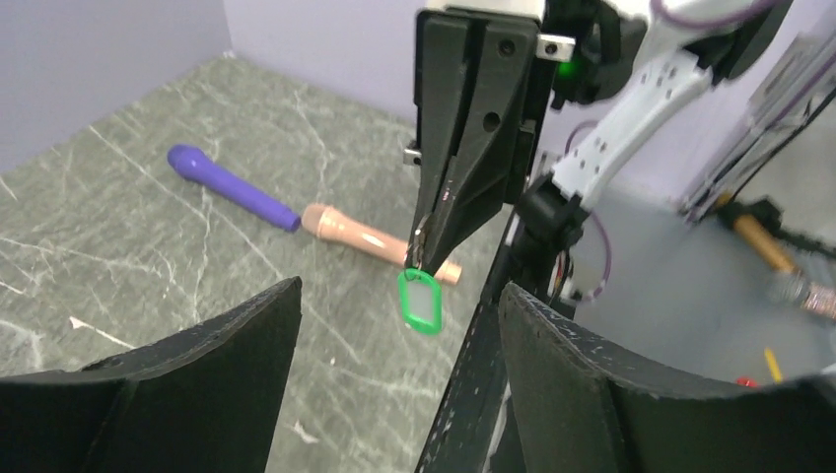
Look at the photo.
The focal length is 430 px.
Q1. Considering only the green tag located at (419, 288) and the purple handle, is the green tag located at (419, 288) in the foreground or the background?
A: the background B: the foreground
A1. B

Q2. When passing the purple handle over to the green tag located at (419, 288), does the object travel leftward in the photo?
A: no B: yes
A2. A

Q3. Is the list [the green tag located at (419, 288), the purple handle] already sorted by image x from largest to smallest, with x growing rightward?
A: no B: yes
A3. B

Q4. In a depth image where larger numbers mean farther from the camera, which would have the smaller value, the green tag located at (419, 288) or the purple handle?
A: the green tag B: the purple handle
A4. A

